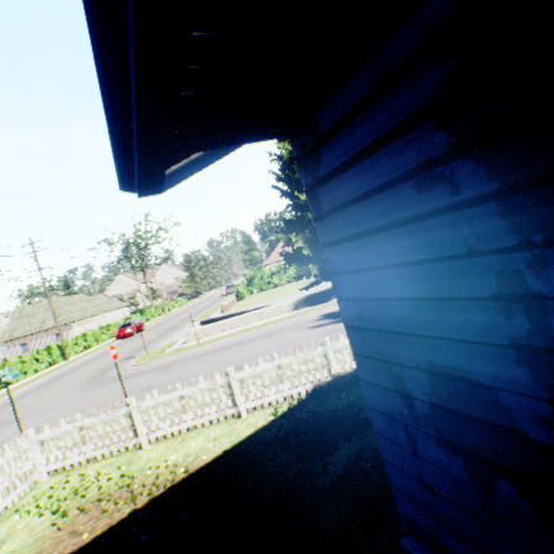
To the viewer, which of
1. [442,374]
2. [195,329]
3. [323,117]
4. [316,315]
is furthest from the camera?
[195,329]

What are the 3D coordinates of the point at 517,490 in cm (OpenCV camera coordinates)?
(124, 110, 197)

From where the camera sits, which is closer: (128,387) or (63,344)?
(128,387)

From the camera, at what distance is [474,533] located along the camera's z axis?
2.42 meters

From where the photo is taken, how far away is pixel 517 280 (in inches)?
63.2

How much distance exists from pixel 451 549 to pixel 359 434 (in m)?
4.64

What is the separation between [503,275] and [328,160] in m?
1.49

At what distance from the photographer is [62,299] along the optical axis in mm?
67991

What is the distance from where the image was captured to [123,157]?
2546 millimetres

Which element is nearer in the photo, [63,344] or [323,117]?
[323,117]

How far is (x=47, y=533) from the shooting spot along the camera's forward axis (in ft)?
24.5

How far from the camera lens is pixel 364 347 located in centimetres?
305

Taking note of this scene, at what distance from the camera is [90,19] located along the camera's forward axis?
1295 millimetres

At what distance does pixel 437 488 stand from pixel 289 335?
1573 centimetres

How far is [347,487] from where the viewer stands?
580 centimetres

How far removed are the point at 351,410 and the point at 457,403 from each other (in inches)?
255

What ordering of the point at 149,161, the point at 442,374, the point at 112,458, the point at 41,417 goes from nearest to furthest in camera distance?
the point at 442,374 → the point at 149,161 → the point at 112,458 → the point at 41,417

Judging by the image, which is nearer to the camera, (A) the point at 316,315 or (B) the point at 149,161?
(B) the point at 149,161

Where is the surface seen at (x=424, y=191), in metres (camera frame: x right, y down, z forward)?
(0.76, -0.44, 1.96)

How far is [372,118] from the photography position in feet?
7.11

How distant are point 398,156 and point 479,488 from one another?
1963 mm

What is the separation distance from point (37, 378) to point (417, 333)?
35.1 meters

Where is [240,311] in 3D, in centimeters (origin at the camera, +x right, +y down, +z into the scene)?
(-326, 313, 3688)
